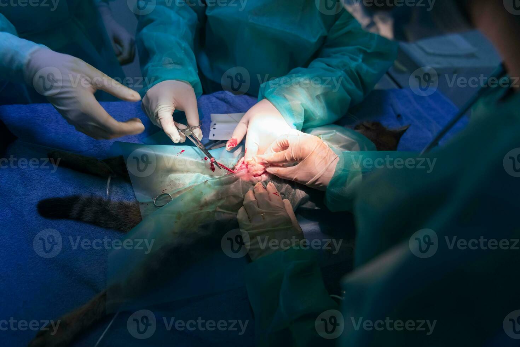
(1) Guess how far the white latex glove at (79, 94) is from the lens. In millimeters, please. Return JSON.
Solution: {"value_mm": 455}
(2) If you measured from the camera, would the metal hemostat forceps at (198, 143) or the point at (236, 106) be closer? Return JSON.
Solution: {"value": "metal hemostat forceps at (198, 143)"}
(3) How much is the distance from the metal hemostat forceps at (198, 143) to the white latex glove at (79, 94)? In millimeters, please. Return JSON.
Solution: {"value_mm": 162}
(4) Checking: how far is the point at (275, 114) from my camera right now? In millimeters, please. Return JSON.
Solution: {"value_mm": 554}
